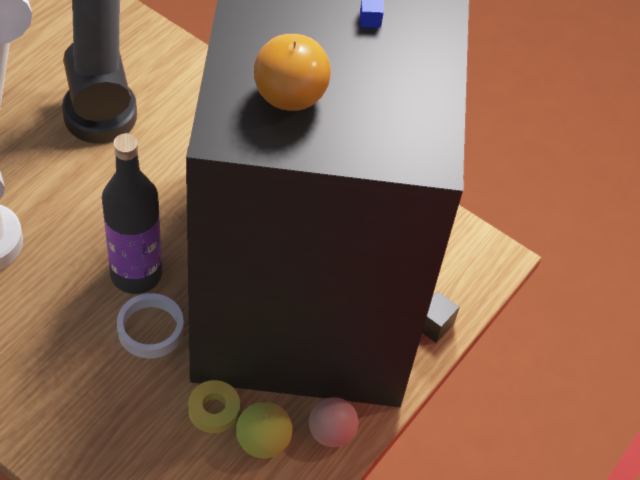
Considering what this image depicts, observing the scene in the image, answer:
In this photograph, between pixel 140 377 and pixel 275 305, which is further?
pixel 140 377

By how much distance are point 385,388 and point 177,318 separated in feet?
1.024

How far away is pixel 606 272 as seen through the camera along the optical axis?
2.995 m

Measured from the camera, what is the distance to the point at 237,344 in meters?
1.626

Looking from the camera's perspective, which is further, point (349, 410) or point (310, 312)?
point (349, 410)

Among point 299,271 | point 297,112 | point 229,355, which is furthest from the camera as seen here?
point 229,355

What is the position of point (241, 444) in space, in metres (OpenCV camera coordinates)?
(-0.104, 0.271, 1.639)

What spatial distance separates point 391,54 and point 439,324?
1.576 feet

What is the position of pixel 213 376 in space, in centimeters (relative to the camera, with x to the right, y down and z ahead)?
(-14.7, 18.8, 170.4)

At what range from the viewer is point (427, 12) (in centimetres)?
146.3

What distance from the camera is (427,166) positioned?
4.364ft

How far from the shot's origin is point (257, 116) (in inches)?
53.21

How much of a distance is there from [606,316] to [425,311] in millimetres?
1511

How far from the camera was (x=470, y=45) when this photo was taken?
3.392 metres

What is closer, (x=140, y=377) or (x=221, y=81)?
(x=221, y=81)

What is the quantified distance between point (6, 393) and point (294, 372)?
1.299ft

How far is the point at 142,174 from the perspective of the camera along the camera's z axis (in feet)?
5.365

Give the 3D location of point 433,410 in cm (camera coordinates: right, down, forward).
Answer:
(25.2, 37.8, 274.6)

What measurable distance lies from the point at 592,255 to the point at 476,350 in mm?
414

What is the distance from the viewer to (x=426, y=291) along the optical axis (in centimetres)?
148.1

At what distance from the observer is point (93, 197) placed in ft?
6.206

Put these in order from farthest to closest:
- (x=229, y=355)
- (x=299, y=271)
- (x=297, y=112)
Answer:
(x=229, y=355)
(x=299, y=271)
(x=297, y=112)

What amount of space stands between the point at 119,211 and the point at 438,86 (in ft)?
1.600
